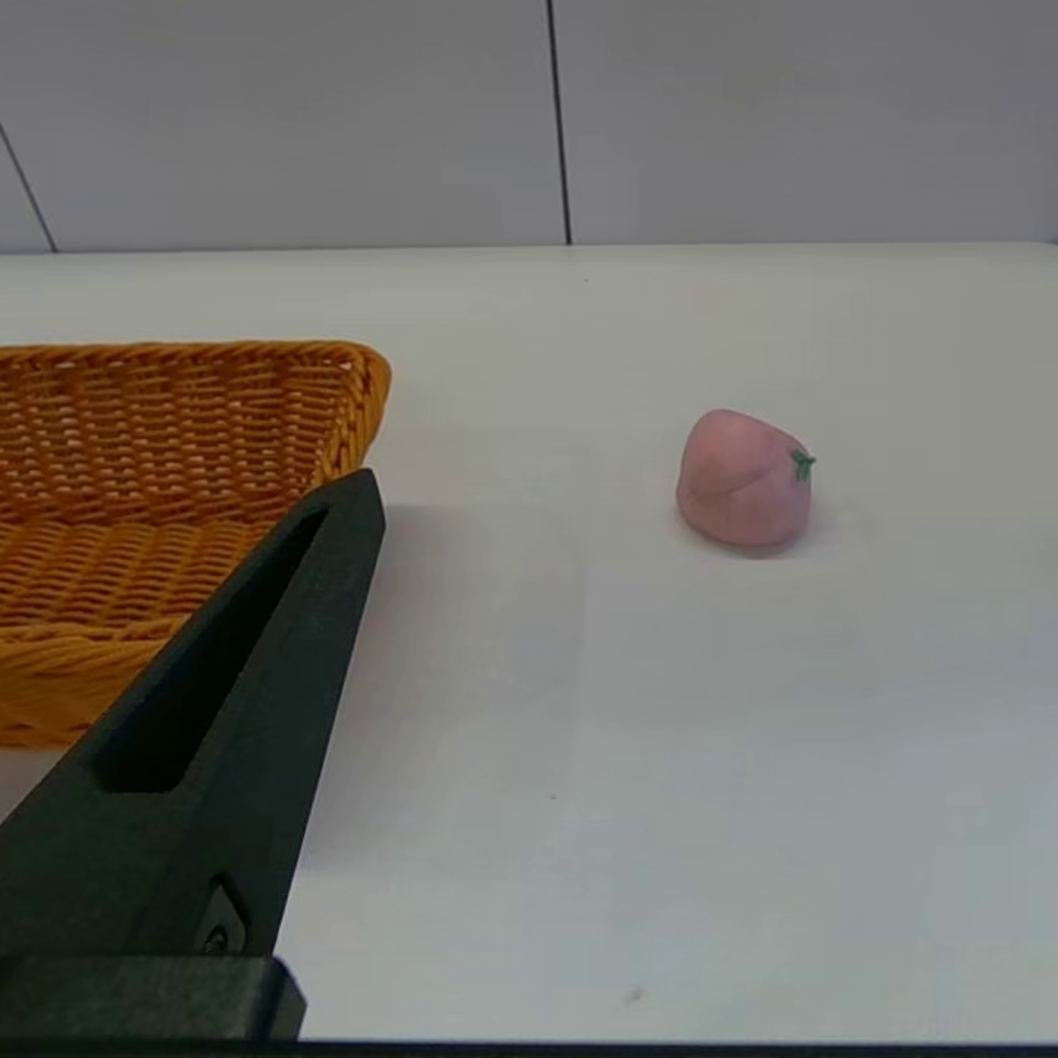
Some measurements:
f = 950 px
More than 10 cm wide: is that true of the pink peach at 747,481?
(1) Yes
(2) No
2
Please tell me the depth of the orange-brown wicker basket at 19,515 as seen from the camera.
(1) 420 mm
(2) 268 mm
1
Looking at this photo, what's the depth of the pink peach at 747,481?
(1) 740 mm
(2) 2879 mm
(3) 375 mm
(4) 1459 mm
3
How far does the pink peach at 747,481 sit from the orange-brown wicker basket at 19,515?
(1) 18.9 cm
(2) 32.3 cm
2
